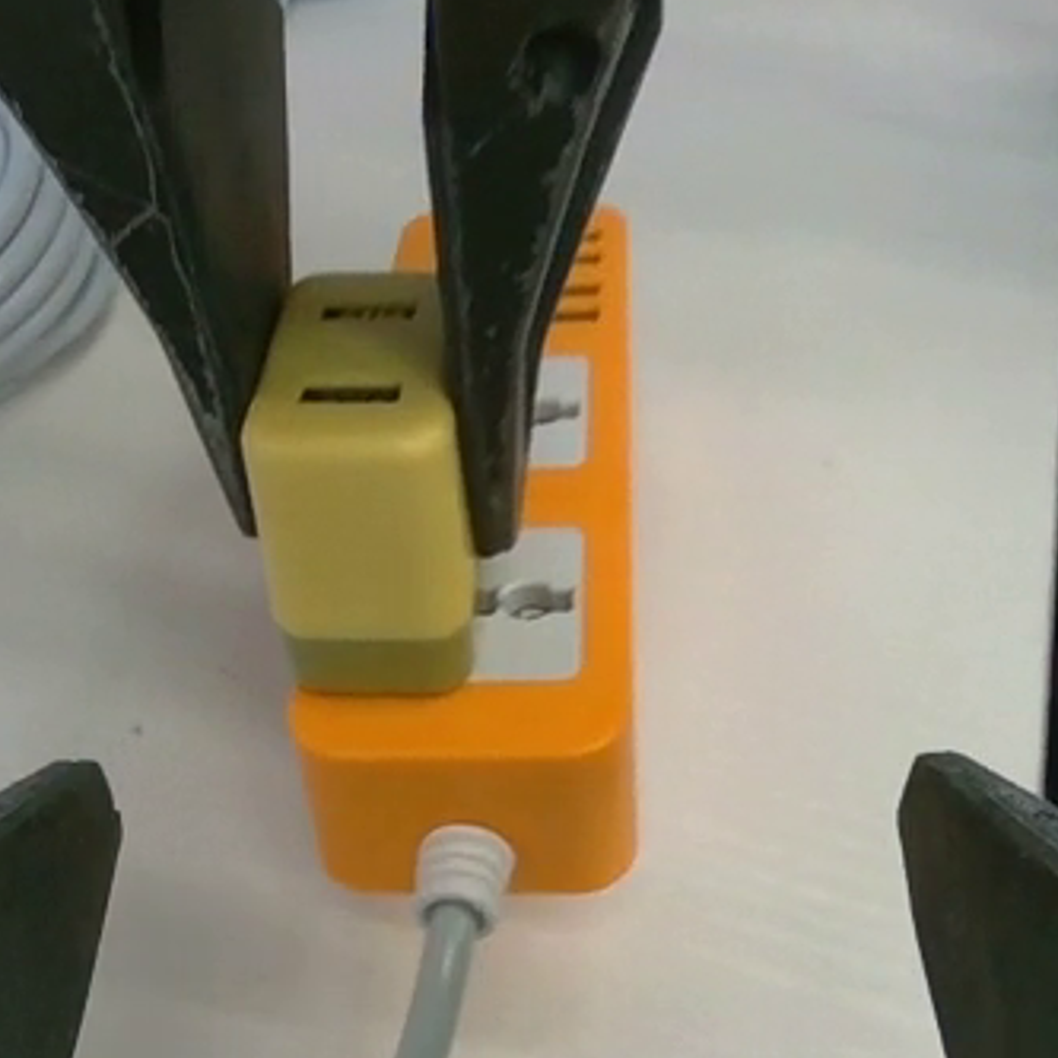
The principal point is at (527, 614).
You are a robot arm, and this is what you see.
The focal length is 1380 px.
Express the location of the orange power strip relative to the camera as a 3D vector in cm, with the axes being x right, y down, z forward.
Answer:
(-0.4, 1.8, 18.2)
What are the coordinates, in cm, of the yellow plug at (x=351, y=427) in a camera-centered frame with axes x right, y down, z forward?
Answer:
(-2.1, -2.2, 16.3)
